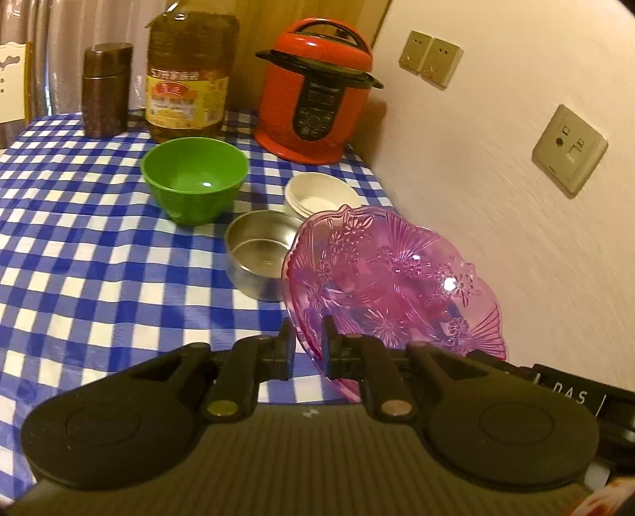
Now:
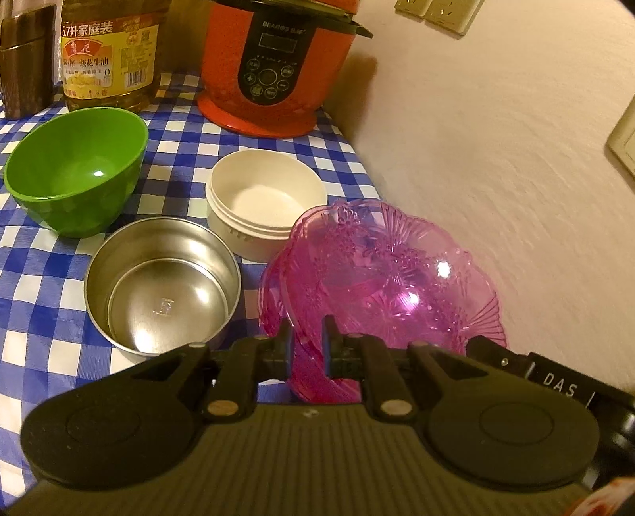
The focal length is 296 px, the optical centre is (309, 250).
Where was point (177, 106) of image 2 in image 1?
[239, 138]
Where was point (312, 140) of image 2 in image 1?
[342, 166]
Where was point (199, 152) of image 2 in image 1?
[266, 173]
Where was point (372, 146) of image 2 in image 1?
[386, 169]
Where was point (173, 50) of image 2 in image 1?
[228, 92]
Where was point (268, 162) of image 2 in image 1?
[320, 181]
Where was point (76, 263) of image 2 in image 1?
[196, 240]
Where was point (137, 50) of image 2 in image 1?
[214, 95]
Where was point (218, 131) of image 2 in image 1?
[275, 159]
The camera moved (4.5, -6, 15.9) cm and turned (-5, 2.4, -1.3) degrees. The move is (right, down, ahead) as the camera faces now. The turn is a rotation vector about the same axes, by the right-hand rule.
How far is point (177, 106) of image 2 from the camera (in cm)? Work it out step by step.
Match in image 1: (239, 138)
Lens distortion: too large to triangulate
Depth: about 40.4 cm
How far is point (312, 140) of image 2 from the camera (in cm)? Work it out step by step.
Match in image 1: (342, 166)
Lens distortion: small
Corrected for the turn = (342, 166) rotated by (5, -2.4, 1.3) degrees = (333, 138)
Parallax in x = 333 - 312 = 21 px
Pixels from centre = 333 - 309 = 24 px
Depth = (focal length * move right - pixels from centre * move ahead) / parallax = (296 * 4.5 - 24 * 15.9) / 21 = (1332 - 381.6) / 21 = 950.4 / 21 = 45.3 cm
